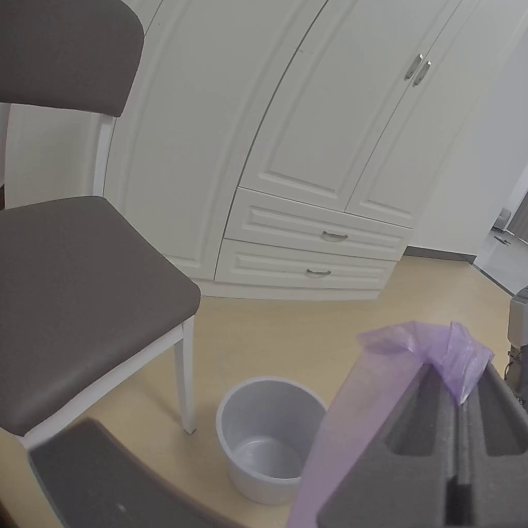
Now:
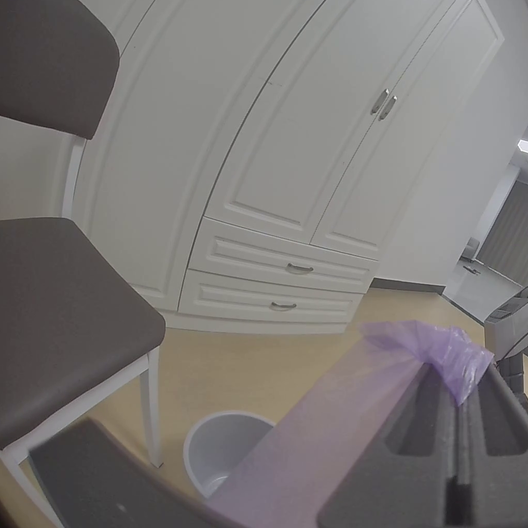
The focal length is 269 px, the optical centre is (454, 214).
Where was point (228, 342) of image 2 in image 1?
[264, 308]
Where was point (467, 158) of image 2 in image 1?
[501, 126]
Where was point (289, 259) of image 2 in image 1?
[324, 227]
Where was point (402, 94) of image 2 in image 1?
[436, 59]
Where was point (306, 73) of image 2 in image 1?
[337, 39]
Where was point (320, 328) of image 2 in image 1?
[354, 294]
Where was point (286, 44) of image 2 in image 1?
[315, 11]
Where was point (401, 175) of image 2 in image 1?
[436, 142]
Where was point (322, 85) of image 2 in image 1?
[354, 51]
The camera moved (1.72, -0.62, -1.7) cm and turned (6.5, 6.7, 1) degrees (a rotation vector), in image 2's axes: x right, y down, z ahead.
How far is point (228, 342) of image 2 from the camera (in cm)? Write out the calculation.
Same point in image 1: (264, 308)
Lens distortion: too large to triangulate
Estimated depth ≈ 74.6 cm
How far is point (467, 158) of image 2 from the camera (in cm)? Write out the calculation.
Same point in image 1: (501, 126)
Lens distortion: small
With the camera's turn undone = (501, 126) rotated by (-6.5, -6.7, -1) degrees = (467, 159)
Shift in y = 159 - 158 = 1 px, too small to triangulate
Estimated depth ≈ 236.5 cm
